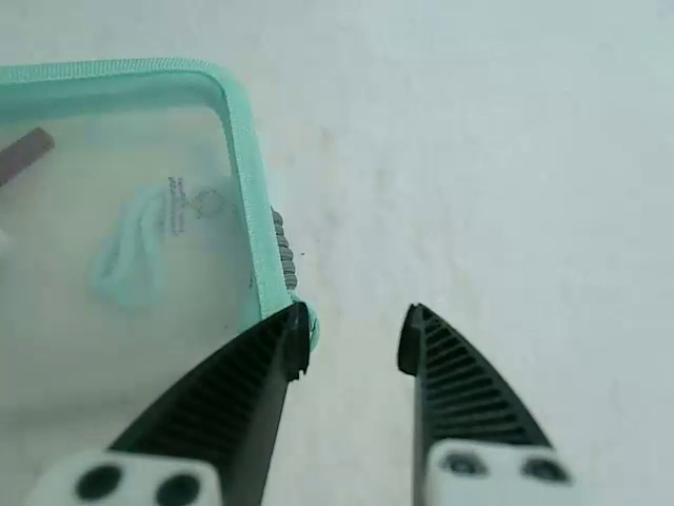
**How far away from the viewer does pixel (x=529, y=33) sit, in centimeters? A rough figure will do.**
roughly 29 centimeters

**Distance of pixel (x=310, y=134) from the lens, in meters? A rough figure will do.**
roughly 0.23 meters

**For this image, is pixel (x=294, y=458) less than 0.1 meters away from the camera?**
no

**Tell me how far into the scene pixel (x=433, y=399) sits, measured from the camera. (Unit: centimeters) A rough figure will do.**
roughly 10 centimeters

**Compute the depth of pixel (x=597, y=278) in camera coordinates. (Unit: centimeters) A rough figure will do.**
roughly 26 centimeters

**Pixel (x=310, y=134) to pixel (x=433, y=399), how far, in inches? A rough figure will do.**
roughly 6 inches

